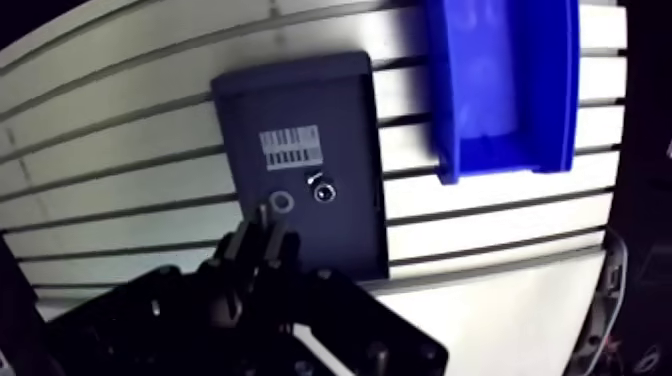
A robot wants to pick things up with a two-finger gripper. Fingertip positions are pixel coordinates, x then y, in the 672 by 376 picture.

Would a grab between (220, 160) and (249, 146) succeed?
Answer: Yes

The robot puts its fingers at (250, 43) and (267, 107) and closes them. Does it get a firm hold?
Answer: Yes

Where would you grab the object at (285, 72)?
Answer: [[205, 97], [244, 111]]

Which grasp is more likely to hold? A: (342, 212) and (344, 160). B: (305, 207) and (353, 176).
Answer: B

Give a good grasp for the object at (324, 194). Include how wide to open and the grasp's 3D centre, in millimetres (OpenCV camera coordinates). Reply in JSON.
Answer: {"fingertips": [[321, 210], [326, 158]], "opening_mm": 51, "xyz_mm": [-7, -12, 341]}

